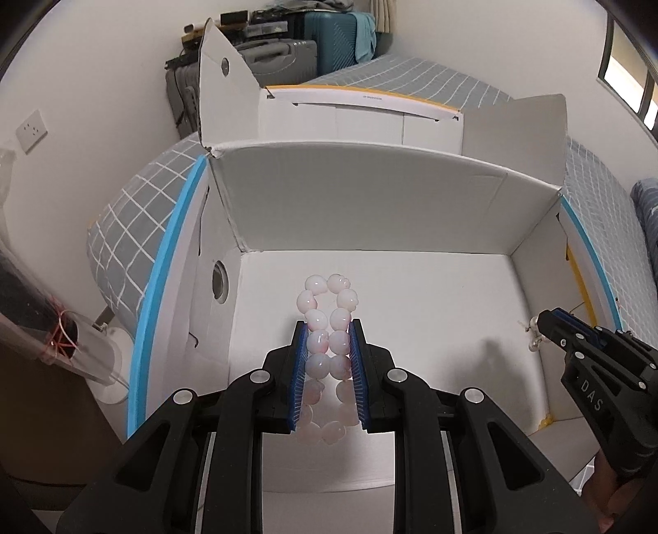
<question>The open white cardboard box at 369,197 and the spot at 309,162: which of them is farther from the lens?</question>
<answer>open white cardboard box at 369,197</answer>
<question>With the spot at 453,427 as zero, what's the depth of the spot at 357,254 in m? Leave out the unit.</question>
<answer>0.192</answer>
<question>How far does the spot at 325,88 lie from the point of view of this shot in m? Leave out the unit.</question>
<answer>0.313</answer>
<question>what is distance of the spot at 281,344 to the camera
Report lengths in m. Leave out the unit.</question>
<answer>0.200</answer>
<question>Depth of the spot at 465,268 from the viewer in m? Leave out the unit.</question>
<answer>0.251</answer>
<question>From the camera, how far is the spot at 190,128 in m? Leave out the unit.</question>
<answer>0.571</answer>
